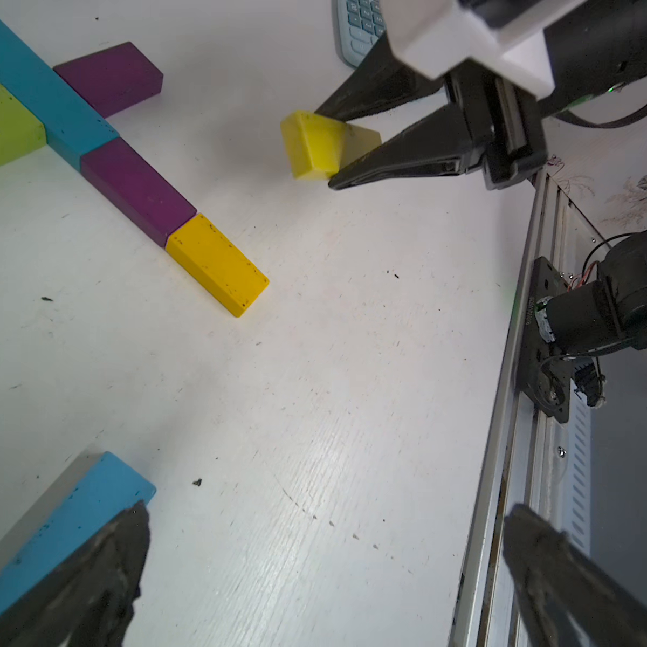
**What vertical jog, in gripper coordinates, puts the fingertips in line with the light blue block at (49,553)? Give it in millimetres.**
Move 52 mm down.

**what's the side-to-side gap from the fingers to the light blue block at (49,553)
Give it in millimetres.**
From here, 108 mm to the left.

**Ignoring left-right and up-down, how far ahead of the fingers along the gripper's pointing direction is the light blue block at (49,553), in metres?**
0.025 m along the approach axis.

